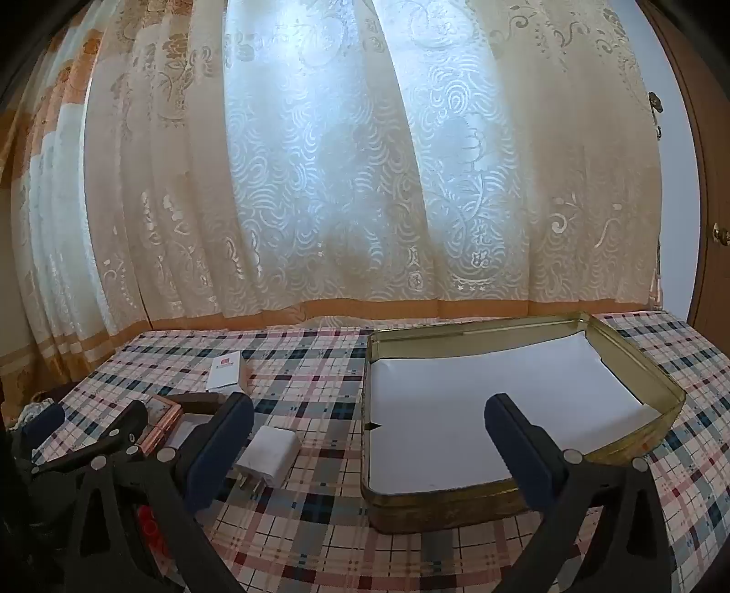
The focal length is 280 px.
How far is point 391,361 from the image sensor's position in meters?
0.307

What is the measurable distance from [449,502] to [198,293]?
1.664 ft

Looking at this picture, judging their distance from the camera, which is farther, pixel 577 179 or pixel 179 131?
pixel 179 131

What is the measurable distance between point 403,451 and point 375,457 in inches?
0.86

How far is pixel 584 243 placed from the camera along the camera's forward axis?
0.332m

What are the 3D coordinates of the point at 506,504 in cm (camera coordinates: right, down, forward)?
(8.3, 11.5, 12.5)

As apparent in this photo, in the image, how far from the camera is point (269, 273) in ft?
1.363

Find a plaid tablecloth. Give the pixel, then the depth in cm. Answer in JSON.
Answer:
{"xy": [319, 378], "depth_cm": 31.8}

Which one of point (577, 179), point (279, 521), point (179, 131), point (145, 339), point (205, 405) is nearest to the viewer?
point (279, 521)

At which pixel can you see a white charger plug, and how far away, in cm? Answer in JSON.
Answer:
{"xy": [269, 456], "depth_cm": 18.8}

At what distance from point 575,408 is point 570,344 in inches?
4.45

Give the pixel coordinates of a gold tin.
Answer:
(647,365)

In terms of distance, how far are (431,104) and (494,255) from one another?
231mm

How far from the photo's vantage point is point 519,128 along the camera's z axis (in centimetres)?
28.2

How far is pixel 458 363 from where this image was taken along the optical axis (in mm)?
302

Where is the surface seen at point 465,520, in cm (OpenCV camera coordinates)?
(6.0, 12.8, 13.2)

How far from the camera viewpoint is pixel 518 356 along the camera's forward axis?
0.970 feet

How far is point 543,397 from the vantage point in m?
0.230

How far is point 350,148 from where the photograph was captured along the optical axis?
0.333 meters

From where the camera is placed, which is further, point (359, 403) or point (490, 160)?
point (490, 160)
